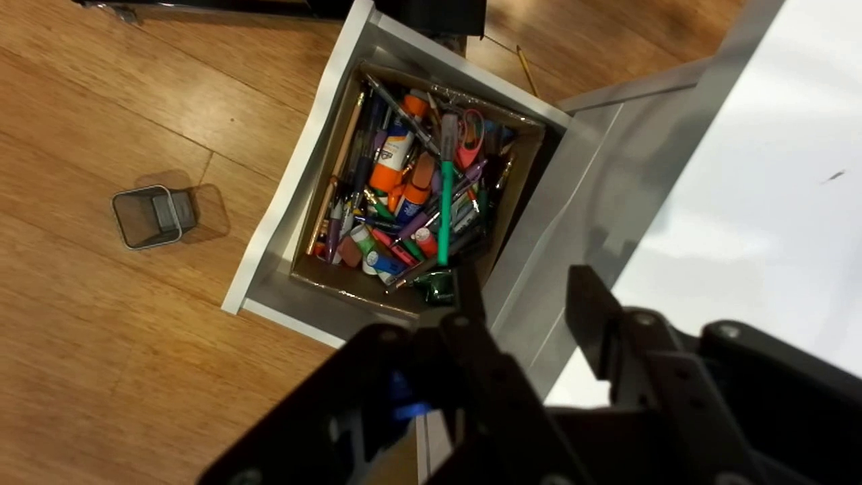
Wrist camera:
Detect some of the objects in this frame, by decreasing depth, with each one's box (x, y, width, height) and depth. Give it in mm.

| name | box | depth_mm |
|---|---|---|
| black mesh pen holder | [112, 185, 85, 65] | 893 |
| purple pen | [326, 200, 17, 64] | 543 |
| blue glue stick | [395, 152, 41, 72] | 541 |
| white drawer | [222, 0, 349, 346] | 540 |
| cardboard box | [290, 63, 255, 256] | 540 |
| blue glue stick | [366, 250, 41, 25] | 539 |
| purple pen | [393, 159, 94, 85] | 539 |
| red scissors | [456, 108, 29, 63] | 539 |
| white desk | [546, 0, 316, 406] | 223 |

